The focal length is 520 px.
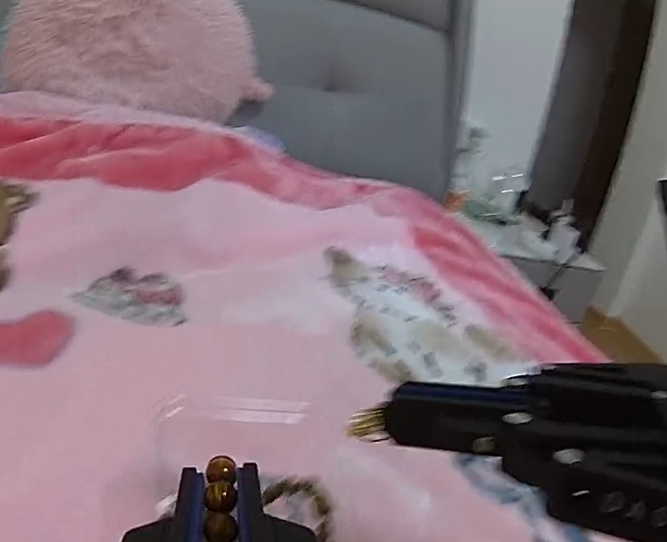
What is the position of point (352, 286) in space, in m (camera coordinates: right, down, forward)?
(0.020, 0.017, 0.565)

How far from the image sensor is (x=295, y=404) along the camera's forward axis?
362mm

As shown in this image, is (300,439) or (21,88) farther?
(21,88)

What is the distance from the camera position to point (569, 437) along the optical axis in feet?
0.457

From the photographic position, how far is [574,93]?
134.84 inches

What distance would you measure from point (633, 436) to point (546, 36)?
1.547 meters

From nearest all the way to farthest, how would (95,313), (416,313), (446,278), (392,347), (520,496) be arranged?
(520,496), (95,313), (392,347), (416,313), (446,278)

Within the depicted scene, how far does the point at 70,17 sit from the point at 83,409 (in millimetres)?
567

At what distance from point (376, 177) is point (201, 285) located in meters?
0.629

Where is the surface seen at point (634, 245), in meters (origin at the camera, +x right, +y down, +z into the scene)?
(1.358, -0.171, 2.068)

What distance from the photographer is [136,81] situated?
694 mm

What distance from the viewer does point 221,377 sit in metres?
0.367

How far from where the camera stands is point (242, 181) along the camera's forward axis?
64.7 cm

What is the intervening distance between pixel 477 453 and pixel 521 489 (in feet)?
0.782

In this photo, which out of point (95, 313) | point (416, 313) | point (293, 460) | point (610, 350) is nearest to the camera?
point (293, 460)

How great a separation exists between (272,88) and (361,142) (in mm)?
208

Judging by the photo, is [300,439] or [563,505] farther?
[300,439]

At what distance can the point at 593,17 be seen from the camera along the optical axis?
3223 millimetres

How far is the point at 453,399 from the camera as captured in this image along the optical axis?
17.5cm

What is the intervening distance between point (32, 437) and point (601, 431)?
292 mm

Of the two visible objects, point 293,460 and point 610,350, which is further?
point 610,350

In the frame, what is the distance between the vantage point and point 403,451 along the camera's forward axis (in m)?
0.350

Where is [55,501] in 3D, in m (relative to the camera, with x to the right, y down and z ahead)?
(-0.148, 0.123, 0.232)
